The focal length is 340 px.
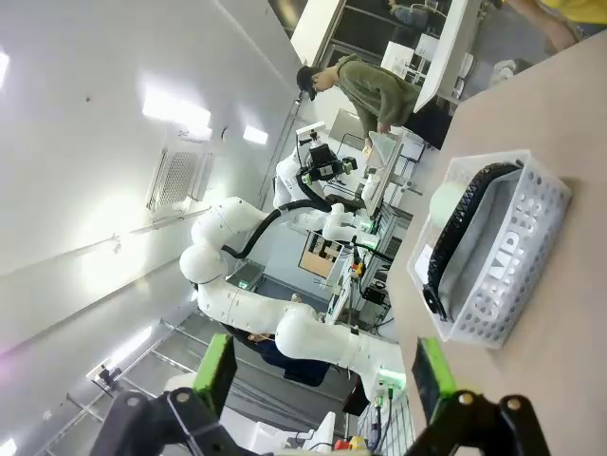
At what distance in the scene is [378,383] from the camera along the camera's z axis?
33.78 inches

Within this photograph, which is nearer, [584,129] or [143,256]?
[584,129]

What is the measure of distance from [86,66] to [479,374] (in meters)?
2.242

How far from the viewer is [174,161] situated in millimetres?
2905

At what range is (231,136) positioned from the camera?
397.8 cm

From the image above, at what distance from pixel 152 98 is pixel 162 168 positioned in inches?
25.64

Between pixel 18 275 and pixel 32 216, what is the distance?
37.2cm

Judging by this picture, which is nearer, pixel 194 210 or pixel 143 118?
pixel 143 118

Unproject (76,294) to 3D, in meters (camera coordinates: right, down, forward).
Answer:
(-1.700, 0.429, 2.139)

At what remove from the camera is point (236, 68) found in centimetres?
338.8

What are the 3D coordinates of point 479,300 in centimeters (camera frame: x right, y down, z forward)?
(17.7, 6.5, 31.1)

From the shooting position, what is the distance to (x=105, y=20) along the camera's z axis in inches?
59.52

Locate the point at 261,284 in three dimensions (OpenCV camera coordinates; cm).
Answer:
(-69.5, 77.6, 545.8)

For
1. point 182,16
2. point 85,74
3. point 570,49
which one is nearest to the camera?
point 570,49

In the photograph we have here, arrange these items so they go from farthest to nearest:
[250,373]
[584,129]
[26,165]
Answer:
[250,373] > [26,165] > [584,129]

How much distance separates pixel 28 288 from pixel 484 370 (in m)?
2.348

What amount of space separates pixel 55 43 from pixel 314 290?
469.8cm

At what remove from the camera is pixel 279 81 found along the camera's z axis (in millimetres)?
4781

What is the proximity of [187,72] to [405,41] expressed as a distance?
4882 mm

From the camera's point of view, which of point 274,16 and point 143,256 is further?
point 274,16

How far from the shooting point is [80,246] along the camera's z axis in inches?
80.96

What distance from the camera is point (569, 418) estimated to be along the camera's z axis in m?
0.178

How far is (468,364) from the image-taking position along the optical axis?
37.8 centimetres
